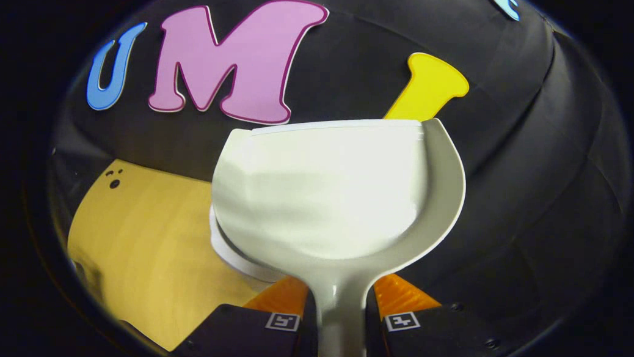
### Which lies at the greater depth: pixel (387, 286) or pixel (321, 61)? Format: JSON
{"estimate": "pixel (321, 61)"}

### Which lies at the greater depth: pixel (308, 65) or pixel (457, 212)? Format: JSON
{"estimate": "pixel (308, 65)"}

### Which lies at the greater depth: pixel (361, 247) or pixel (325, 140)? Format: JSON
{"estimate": "pixel (325, 140)"}

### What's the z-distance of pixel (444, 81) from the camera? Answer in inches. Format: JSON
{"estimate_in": 8.3}

